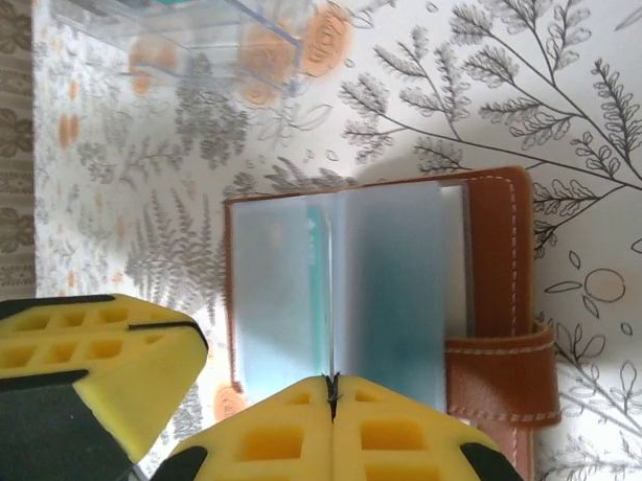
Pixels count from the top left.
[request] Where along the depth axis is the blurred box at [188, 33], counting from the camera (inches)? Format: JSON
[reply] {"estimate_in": 9.8}
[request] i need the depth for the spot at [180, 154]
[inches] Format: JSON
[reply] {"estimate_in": 10.4}
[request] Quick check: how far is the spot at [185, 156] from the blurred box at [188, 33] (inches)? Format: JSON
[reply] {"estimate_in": 2.9}
